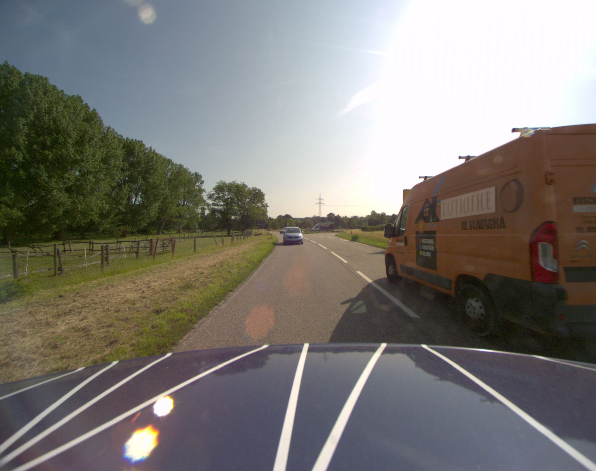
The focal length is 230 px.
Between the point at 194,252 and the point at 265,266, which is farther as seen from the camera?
the point at 194,252

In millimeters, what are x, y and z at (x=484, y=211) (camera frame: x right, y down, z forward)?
(2370, -298, 2796)

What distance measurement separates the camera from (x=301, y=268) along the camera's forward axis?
30.6ft

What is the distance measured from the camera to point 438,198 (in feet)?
12.7

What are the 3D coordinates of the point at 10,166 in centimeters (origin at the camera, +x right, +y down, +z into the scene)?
(-4526, -1088, 3766)

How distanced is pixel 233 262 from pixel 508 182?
33.2ft

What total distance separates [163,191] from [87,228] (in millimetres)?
22479

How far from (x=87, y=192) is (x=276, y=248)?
5127 cm

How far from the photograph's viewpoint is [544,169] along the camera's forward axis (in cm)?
207

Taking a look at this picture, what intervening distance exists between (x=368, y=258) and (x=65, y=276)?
602 inches

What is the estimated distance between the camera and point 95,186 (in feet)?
159

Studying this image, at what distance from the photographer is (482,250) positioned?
2.74 m

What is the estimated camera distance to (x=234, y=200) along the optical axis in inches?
3022

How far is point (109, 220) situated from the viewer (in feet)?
208

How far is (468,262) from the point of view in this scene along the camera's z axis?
2996 mm

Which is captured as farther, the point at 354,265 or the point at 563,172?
the point at 354,265

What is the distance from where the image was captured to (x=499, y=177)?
259 centimetres

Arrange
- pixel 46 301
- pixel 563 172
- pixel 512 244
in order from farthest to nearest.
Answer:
pixel 46 301 > pixel 512 244 > pixel 563 172

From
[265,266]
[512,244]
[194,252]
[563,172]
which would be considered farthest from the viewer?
[194,252]

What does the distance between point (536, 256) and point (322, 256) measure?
10418mm

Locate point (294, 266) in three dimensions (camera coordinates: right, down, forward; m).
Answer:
(-0.11, 1.30, 9.78)

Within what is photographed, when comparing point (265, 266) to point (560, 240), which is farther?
point (265, 266)

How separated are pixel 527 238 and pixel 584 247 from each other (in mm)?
485
